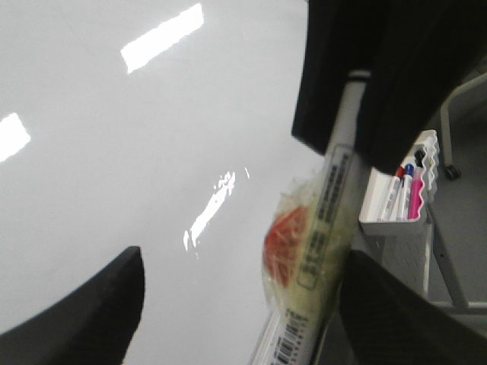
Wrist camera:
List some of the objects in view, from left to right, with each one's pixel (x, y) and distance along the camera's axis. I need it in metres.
1. blue marker: [402, 211]; 0.555 m
2. pink marker: [415, 202]; 0.561 m

